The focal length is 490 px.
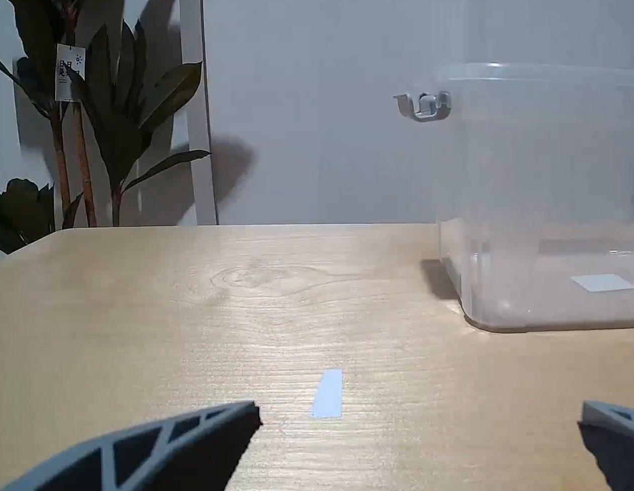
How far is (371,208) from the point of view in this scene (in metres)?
1.604

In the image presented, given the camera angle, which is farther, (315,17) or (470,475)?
(315,17)

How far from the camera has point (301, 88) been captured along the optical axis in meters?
1.530

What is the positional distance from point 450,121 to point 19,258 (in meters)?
0.457

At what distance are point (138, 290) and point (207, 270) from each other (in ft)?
0.210

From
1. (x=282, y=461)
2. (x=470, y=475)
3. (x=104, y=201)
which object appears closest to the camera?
(x=470, y=475)

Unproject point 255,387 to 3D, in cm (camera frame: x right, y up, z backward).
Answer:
(-3.4, -7.5, -26.3)

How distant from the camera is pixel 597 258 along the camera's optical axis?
0.896ft

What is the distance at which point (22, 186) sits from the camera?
1306 mm

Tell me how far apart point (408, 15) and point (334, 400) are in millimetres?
1442

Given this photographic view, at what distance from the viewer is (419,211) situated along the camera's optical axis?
1.590 meters

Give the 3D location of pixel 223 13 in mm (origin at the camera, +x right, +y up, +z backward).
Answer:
(-290, 689, -1497)

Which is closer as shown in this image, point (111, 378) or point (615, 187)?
point (615, 187)

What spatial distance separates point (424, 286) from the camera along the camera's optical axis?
0.385 m

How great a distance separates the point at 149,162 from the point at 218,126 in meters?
0.265

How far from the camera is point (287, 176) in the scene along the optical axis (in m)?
1.607

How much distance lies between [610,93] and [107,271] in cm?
42.7

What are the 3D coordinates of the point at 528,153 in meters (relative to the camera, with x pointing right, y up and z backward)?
(0.114, 0.052, -0.254)

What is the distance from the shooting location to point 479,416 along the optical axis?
21.9 cm

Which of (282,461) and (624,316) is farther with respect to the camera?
(624,316)

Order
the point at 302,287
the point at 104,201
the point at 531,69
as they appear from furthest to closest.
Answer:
the point at 104,201, the point at 302,287, the point at 531,69

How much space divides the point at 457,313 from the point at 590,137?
0.489ft

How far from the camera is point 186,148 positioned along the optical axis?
4.633 ft
